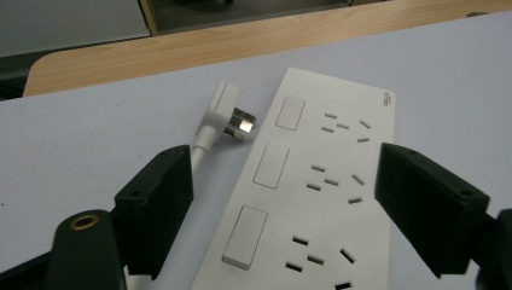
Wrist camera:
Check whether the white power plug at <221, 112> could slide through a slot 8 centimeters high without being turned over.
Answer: yes
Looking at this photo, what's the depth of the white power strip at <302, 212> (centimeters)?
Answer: Around 13.9 centimeters.
